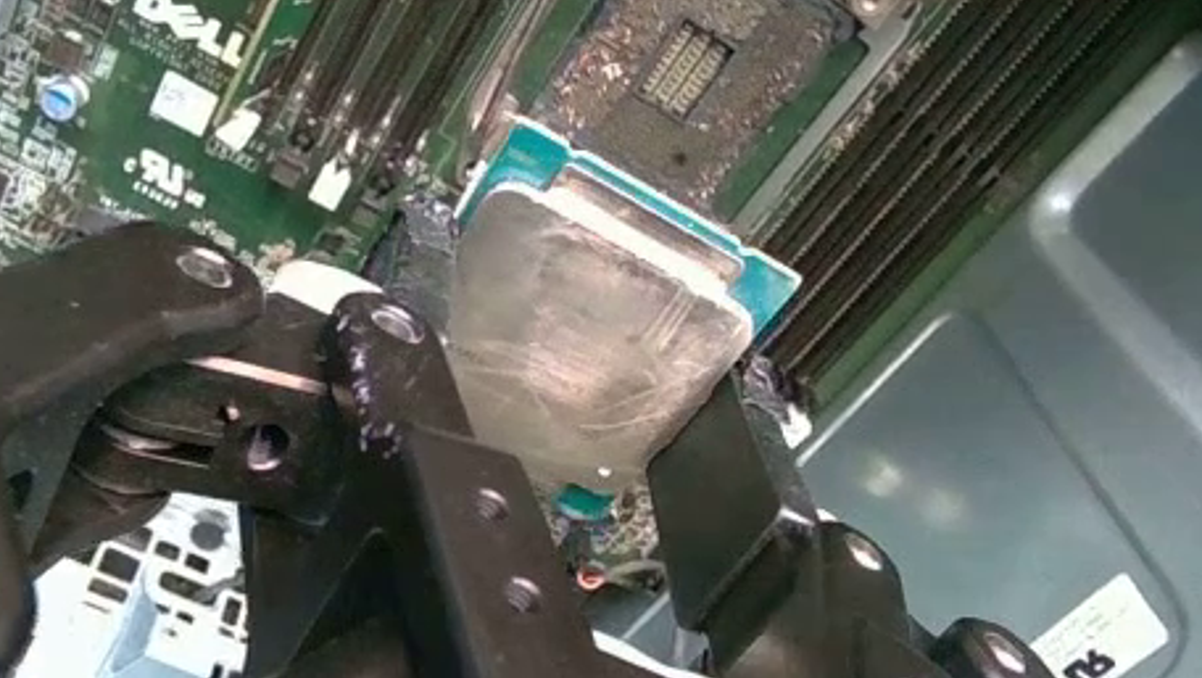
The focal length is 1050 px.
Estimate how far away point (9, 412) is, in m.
0.074
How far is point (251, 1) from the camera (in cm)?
23.2
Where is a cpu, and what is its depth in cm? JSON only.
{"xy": [589, 315], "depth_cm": 14.1}
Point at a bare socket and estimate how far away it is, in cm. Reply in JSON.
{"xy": [697, 32], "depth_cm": 23.1}
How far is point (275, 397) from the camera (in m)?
0.103
